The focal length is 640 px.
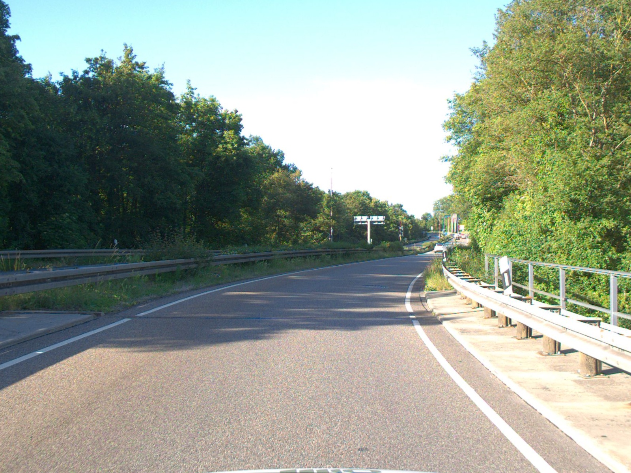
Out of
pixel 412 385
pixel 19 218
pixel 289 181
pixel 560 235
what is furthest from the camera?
pixel 289 181

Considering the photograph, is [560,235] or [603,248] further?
[560,235]

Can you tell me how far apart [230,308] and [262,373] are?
5992 mm

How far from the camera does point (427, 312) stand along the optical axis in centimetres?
1417

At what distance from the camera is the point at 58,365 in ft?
23.1

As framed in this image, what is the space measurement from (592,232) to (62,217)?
24.6 m

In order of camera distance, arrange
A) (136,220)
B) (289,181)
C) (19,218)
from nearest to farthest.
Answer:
1. (19,218)
2. (136,220)
3. (289,181)

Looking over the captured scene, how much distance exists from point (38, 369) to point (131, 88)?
99.7 feet

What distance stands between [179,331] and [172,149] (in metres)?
31.3

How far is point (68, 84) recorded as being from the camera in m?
33.3

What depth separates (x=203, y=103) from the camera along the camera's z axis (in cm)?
5026

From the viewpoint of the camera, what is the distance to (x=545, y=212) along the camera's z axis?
20.0 meters

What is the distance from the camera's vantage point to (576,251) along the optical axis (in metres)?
17.0

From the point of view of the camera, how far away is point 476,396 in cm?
653

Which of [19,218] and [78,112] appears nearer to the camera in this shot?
[19,218]

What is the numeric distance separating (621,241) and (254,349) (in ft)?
46.9

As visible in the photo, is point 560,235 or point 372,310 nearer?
point 372,310

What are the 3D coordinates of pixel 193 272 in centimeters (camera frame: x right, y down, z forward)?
(-366, 104, 1893)

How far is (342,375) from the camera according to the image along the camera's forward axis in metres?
7.18

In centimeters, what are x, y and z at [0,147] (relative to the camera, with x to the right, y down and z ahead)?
(-1247, -334, 2480)

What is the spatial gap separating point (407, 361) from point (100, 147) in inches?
1123

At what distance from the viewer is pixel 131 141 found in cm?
3529

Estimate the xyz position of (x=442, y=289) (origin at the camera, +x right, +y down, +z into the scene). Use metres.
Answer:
(3.78, 1.52, 19.16)
